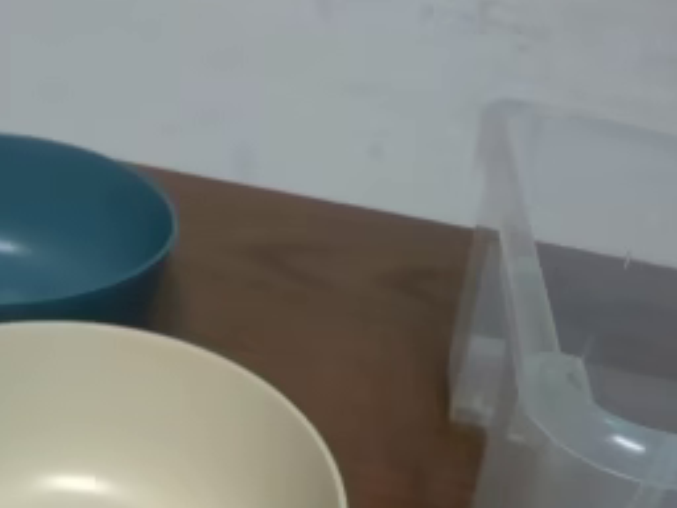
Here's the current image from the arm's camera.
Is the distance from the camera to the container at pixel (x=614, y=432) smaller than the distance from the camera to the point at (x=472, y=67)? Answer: Yes.
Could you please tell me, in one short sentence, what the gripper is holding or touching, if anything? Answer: No gripper is visible in the photo, and nothing is seen being held.
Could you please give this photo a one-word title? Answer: Bowls
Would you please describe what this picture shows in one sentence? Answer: A blue bowl, a cream-colored bowl and a clear plastic bin sit on a brown wood-look surface in front of a pale wall.
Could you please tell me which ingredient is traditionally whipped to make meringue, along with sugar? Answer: Egg whites
